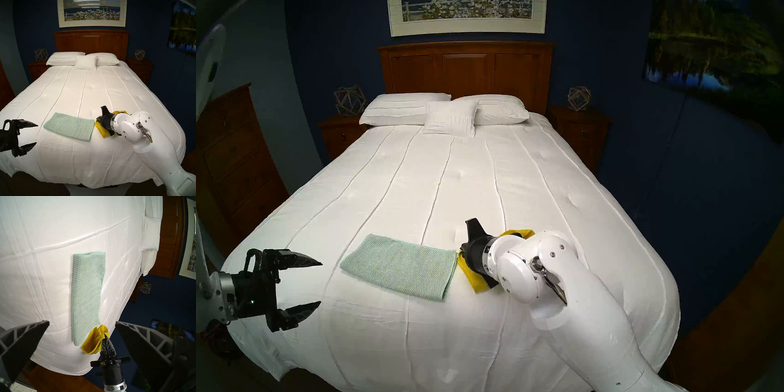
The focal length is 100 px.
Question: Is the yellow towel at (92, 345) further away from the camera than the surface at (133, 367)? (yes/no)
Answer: No.

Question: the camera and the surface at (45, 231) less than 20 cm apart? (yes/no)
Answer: Yes.

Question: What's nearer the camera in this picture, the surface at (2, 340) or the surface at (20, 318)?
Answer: surface at (2, 340)

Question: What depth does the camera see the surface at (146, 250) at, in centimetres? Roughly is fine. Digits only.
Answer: 127

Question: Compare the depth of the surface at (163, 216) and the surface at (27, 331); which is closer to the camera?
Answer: surface at (27, 331)

